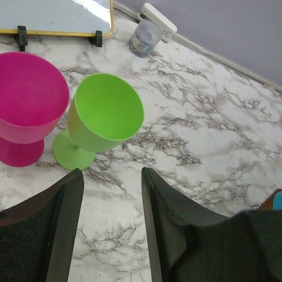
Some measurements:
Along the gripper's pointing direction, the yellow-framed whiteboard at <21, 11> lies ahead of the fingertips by 33.8cm.
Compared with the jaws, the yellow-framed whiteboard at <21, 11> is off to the left.
